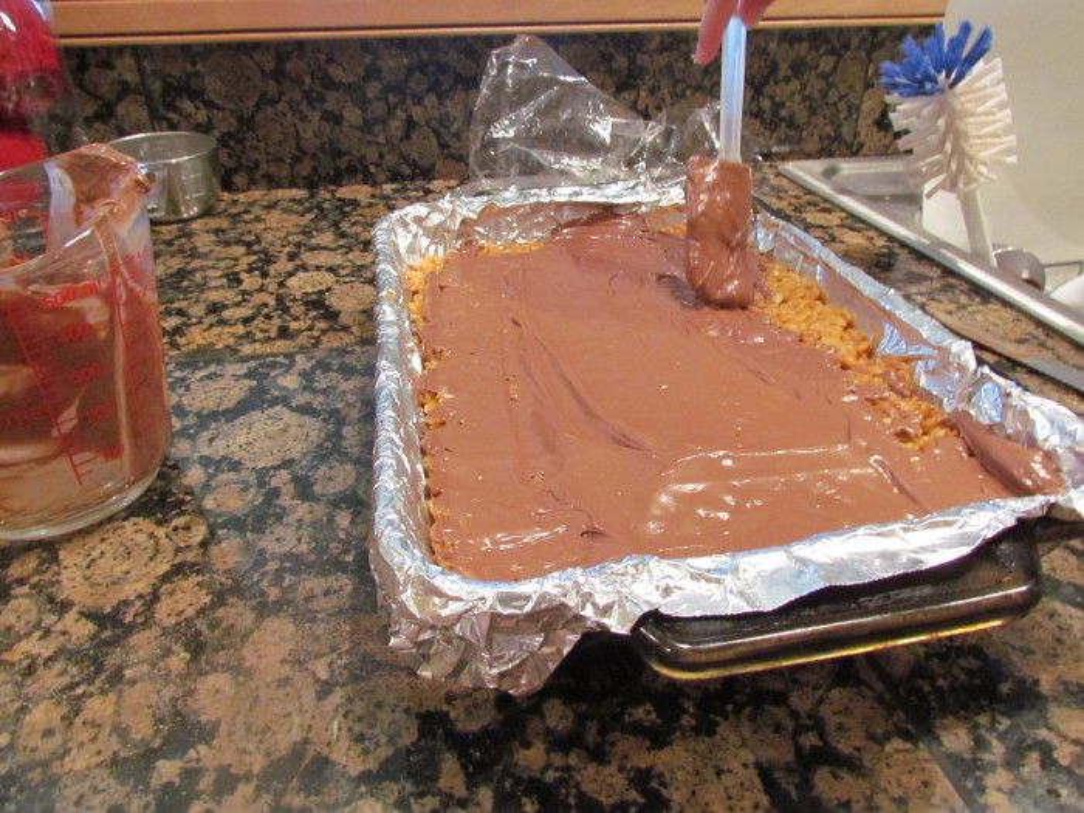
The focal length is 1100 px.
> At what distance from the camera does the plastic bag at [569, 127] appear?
93.2 centimetres.
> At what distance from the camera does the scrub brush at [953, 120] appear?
83.0 centimetres.
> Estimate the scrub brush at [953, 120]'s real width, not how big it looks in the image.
8.4 centimetres.
